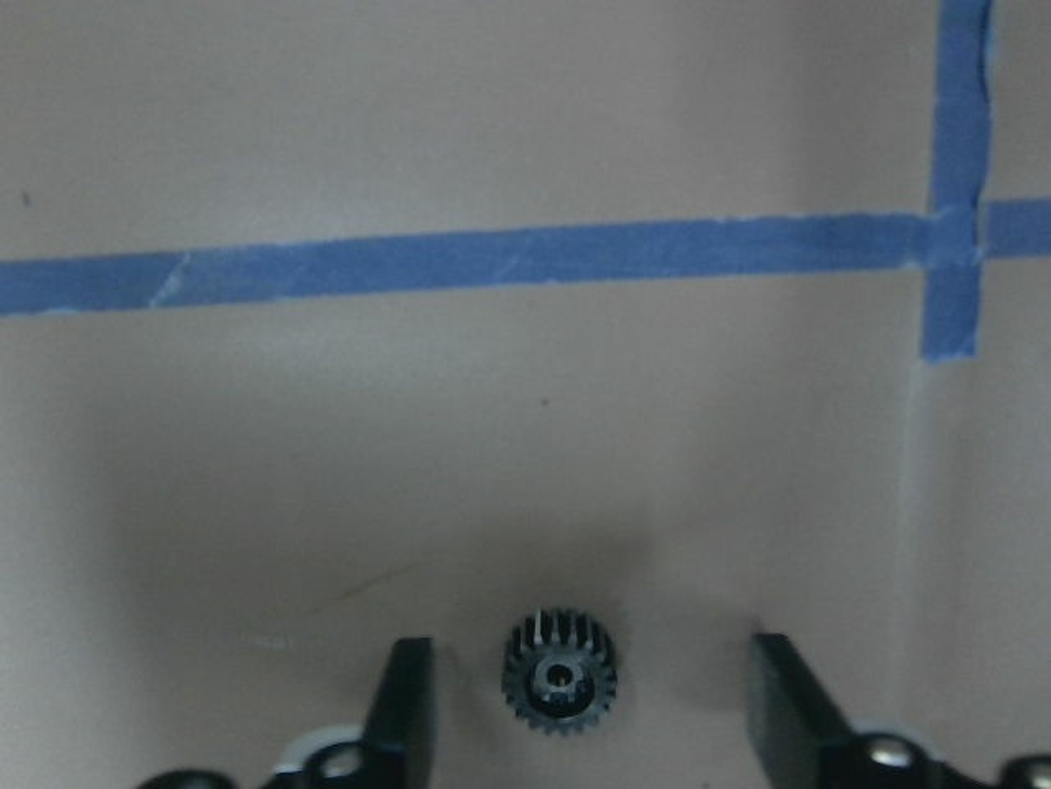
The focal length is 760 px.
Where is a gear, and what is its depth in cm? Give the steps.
Location: (560, 661)
Opposite edges: (559, 609), (559, 732)
Size in the image = 732 - 609 = 123 px
Physical size ≈ 2.3 cm
Distance from the camera = focal length × physical size / size in the image = 760 × 2.3 / 123 = 14.2 cm
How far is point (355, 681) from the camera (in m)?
0.154
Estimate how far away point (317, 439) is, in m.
0.143
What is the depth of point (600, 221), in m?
0.133
